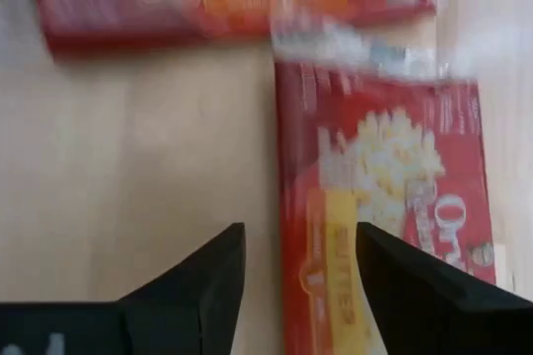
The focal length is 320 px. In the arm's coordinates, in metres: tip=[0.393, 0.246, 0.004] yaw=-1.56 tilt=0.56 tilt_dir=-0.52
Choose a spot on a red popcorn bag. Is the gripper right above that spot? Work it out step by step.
Red popcorn bag: at (382, 159)
Spot straight below the gripper: (302, 233)
Offset right in the picture ≈ 0.034 m
Offset up in the picture ≈ 0.029 m
Picture right, in the arm's axes = (cos(yaw), sin(yaw)) = (cos(-1.56), sin(-1.56)) = (0.011, -1.000)
Picture up, in the arm's axes = (-sin(yaw), cos(yaw)) = (1.000, 0.011)
Move = offset right × picture right + offset up × picture up = 0.034 × (0.011, -1.000) + 0.029 × (1.000, 0.011) = (0.029, -0.034) m
Target = tip + move = (0.393, 0.246) + (0.029, -0.034) = (0.422, 0.212) m
Length of the move = √(0.029² + (-0.034)²) = 0.045 m
Lined up (within 0.02 m)? 0.045 ≥ 0.02, so no
